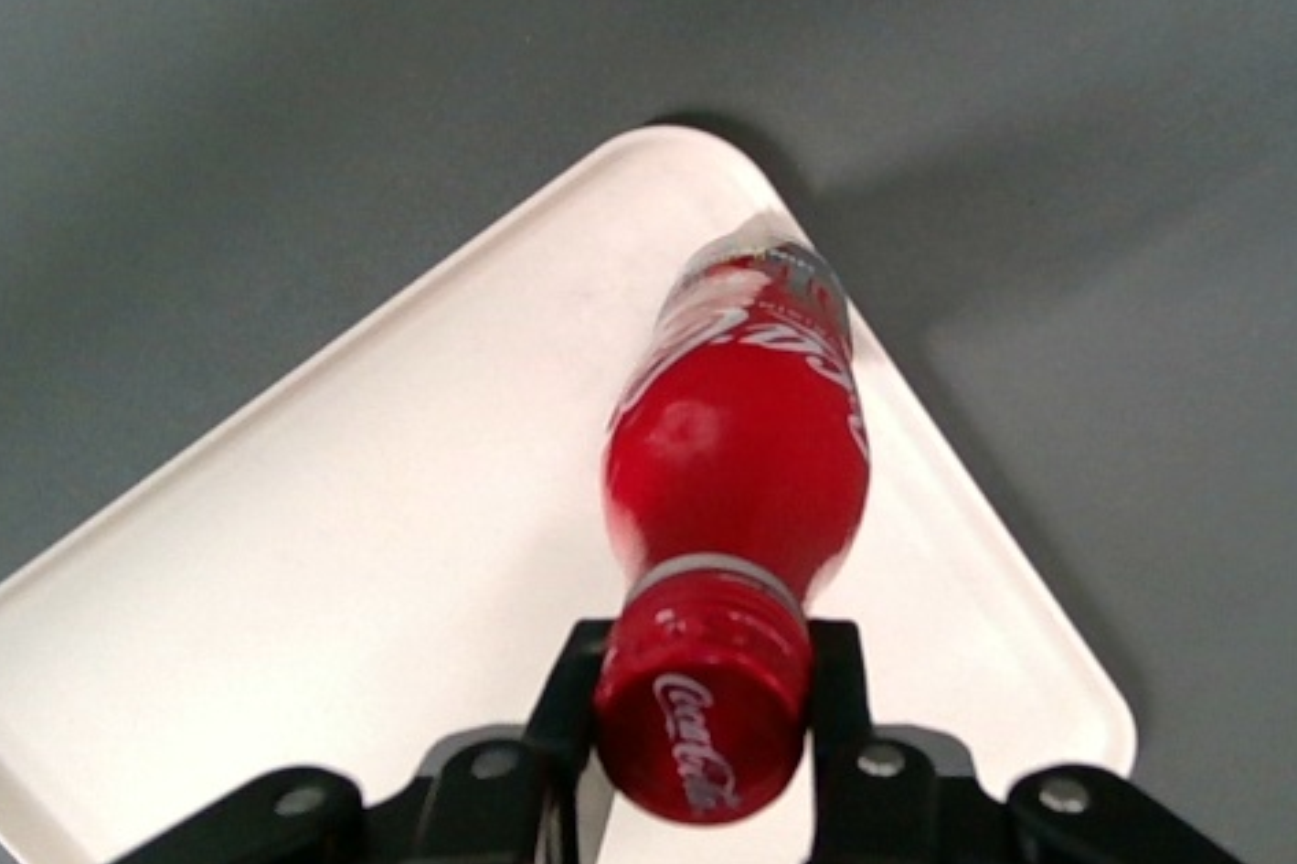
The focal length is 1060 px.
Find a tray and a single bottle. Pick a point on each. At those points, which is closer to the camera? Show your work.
Tray: pixel (344, 566), depth ≈ 34.6 cm
Single bottle: pixel (733, 442), depth ≈ 16.7 cm
Depths: 16.7 < 34.6
Closer: single bottle
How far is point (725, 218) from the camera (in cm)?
30.6
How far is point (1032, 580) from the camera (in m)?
0.326
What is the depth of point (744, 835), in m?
0.362
